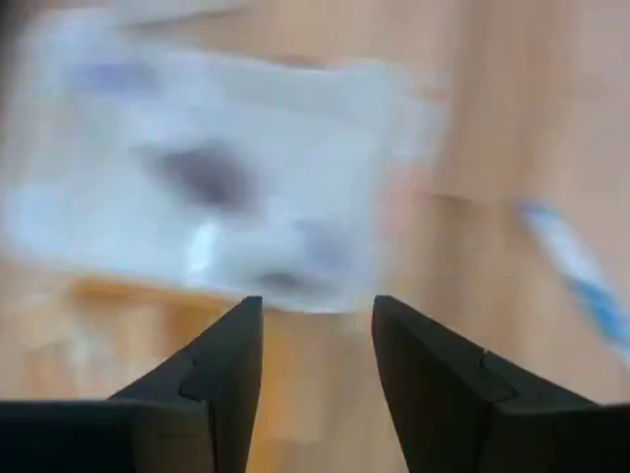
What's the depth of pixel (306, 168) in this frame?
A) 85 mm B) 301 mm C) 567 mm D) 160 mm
B
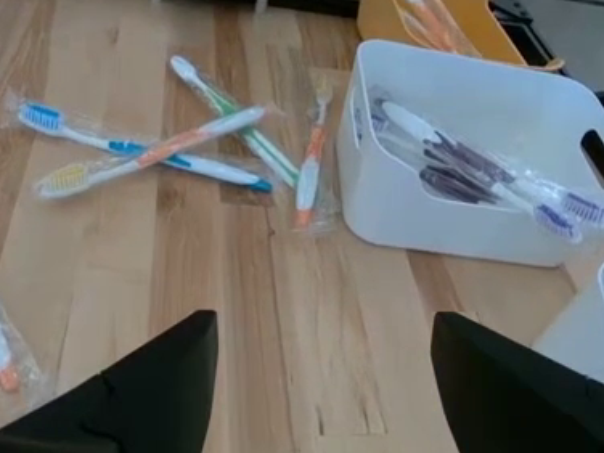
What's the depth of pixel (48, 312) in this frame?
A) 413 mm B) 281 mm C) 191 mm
B
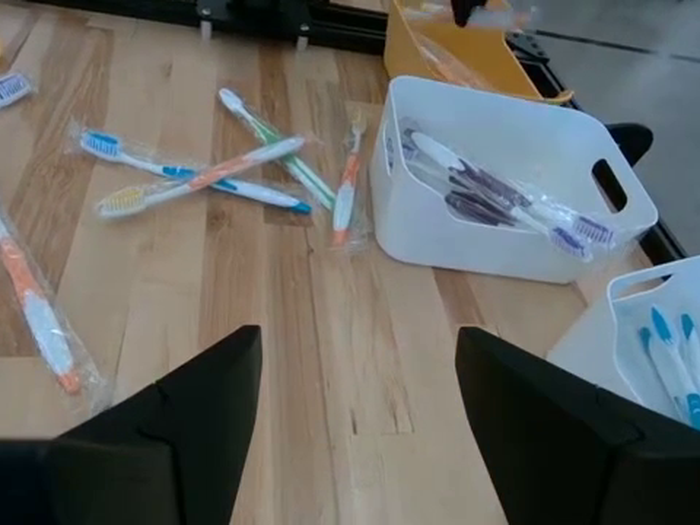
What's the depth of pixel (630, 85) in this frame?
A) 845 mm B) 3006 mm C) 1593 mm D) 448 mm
B
